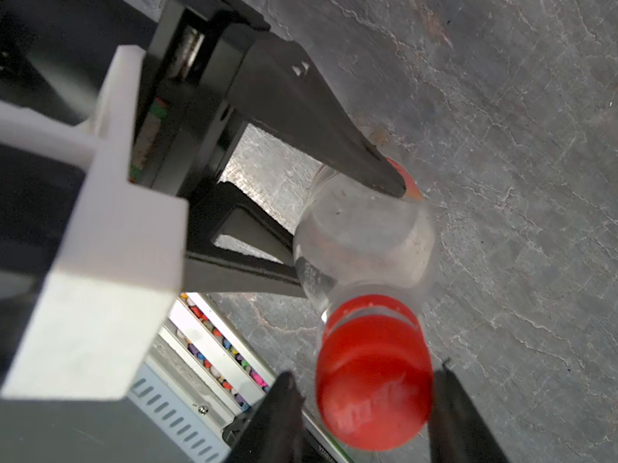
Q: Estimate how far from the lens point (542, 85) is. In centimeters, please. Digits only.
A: 28.3
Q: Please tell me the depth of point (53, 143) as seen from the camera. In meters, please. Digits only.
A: 0.089
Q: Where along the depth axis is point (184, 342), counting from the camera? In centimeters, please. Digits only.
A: 41.5
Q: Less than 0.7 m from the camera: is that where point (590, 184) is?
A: Yes
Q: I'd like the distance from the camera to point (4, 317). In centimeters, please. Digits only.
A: 7.6
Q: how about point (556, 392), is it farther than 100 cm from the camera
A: No
